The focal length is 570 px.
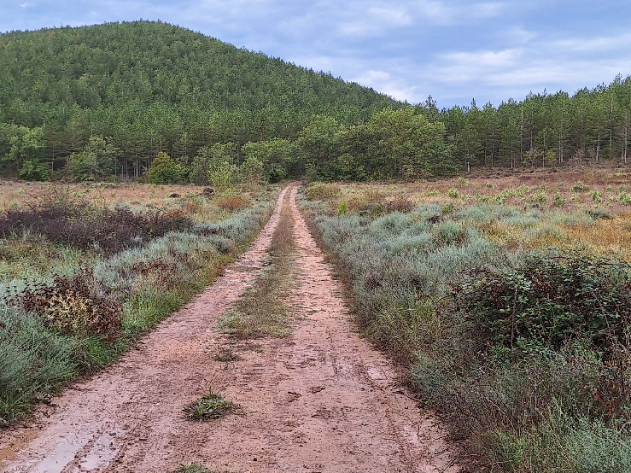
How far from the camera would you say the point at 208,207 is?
3133cm

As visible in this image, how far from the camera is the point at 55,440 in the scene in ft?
17.0

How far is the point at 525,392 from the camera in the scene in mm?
5263

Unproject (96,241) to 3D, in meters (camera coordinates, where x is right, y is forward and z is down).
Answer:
(-6.05, 15.49, 0.13)

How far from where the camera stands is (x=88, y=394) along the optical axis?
6.44 meters

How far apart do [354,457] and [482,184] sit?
54.4m

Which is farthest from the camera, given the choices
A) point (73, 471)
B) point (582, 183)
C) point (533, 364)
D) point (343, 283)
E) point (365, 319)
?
point (582, 183)

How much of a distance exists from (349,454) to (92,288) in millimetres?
6063

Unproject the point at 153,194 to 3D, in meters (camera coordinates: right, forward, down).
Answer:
(-14.07, 48.69, -3.65)

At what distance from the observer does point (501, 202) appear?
106 ft

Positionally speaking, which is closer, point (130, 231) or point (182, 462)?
point (182, 462)

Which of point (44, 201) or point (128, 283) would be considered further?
point (44, 201)

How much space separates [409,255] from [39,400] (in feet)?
29.6

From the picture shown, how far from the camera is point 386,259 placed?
43.9 ft

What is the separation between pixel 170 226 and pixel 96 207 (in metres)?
3.10

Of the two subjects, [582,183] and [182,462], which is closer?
[182,462]

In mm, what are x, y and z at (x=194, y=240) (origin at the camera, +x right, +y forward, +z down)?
(-3808, 17689, 120)

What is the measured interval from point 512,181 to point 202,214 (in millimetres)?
43201

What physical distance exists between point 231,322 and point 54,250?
22.6ft

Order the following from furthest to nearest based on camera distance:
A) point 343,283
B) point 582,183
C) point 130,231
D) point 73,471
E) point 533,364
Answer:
1. point 582,183
2. point 130,231
3. point 343,283
4. point 533,364
5. point 73,471

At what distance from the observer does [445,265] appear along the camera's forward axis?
36.7 feet

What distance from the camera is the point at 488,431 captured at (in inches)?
202

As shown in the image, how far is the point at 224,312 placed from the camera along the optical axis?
420 inches
